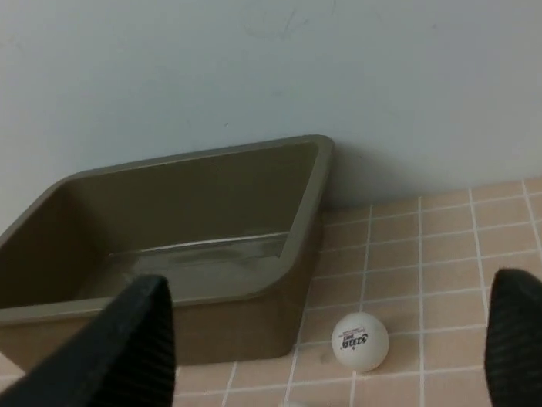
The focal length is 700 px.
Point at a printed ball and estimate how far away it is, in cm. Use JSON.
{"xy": [359, 342], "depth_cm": 48.1}
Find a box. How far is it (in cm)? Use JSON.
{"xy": [213, 198], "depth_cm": 69.1}
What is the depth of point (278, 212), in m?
0.684
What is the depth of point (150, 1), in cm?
63.0
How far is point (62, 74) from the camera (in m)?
0.677
